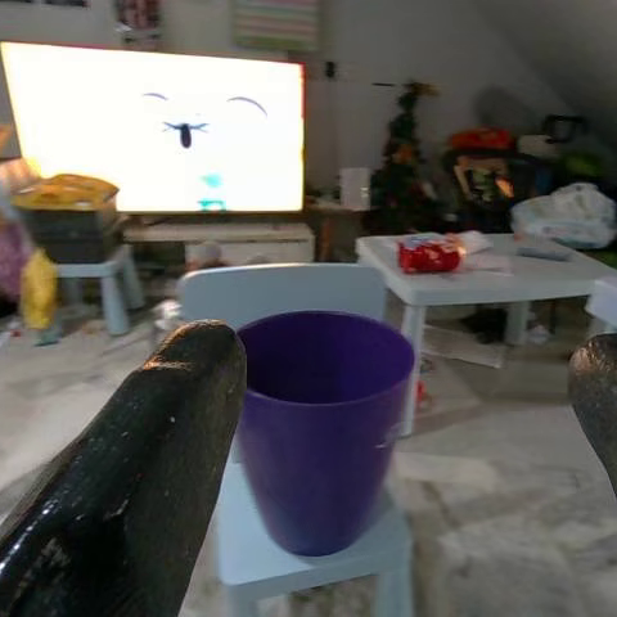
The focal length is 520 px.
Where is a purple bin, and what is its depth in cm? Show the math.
Pixel: (328, 373)
Edge pixels: (321, 554), (327, 313)
Size in the image = √((327 - 321)² + (554 - 313)²) = 241 px
Actual size ≈ 37.0 cm
Depth = focal length · actual size / size in the image = 520 · 37.0 / 241 = 79.8 cm
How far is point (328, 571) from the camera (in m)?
0.789
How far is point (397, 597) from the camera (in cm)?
85.0
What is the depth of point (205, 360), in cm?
8.1
